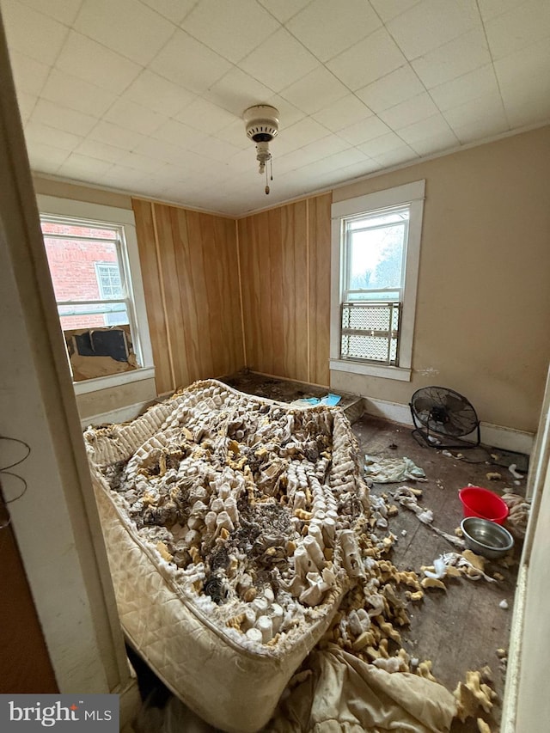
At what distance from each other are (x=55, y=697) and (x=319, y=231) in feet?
12.3

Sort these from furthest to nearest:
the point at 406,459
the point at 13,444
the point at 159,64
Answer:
the point at 406,459 > the point at 159,64 > the point at 13,444

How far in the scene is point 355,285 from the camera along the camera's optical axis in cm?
327

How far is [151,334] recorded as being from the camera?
351 centimetres

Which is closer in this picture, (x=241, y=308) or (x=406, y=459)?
(x=406, y=459)

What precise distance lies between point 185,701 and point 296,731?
37cm

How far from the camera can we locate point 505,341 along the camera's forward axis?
95.7 inches

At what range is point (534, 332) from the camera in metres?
2.29

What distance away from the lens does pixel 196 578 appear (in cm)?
114

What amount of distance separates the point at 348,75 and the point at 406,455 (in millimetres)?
2657

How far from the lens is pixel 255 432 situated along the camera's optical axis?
2012mm

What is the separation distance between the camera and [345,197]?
3105 millimetres

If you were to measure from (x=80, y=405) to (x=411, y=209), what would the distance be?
3.86 metres

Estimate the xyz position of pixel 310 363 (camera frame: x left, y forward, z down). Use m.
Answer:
(-0.47, 3.82, -0.03)

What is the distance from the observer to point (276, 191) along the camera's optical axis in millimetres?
3264

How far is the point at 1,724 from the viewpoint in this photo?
2.16 ft

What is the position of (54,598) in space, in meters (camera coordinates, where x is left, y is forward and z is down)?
(0.54, 0.70, 0.57)

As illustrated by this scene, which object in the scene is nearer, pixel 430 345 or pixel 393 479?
pixel 393 479

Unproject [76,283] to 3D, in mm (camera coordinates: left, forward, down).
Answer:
(2028, 2930, -850)

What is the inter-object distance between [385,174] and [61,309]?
11.5 feet

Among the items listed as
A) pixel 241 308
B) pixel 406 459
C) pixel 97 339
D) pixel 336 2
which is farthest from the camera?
pixel 241 308

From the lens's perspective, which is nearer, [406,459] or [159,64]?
[159,64]

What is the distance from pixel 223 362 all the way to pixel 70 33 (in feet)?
11.3
